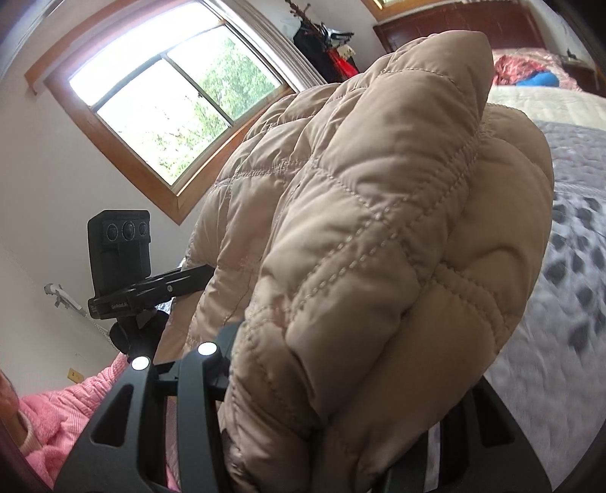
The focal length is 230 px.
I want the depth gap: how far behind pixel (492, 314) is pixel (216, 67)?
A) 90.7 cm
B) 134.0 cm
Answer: B) 134.0 cm
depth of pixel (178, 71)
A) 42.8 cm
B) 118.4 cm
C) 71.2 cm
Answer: B) 118.4 cm
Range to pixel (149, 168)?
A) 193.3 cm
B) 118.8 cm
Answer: B) 118.8 cm
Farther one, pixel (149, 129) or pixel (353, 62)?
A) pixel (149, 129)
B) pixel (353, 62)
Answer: B) pixel (353, 62)
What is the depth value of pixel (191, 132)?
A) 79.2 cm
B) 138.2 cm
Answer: B) 138.2 cm
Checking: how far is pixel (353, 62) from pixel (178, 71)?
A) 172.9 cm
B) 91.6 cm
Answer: A) 172.9 cm
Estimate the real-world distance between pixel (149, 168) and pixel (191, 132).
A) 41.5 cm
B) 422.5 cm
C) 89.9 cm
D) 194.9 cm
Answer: A) 41.5 cm
